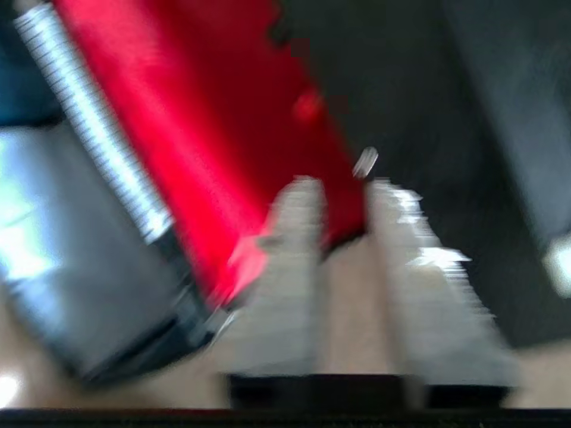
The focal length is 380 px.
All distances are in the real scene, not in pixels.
Distance, the point at (x=482, y=172) to the point at (x=135, y=190)? No need to be exact.
Answer:
Around 21 cm.
Need the camera-distance difference: the point at (x=201, y=35) minus the point at (x=540, y=322). No need to be exact.
Answer:
Around 11 cm.
Does the point at (x=135, y=190) or the point at (x=482, y=172) sit farther from the camera?
Answer:
The point at (x=135, y=190).
Please report the distance between the lens and the point at (x=357, y=38). No need to be exact.
Answer:
Around 18 cm.
How far from the point at (x=397, y=73) is the point at (x=495, y=301)? No need to be exact.
Answer:
Around 13 cm.
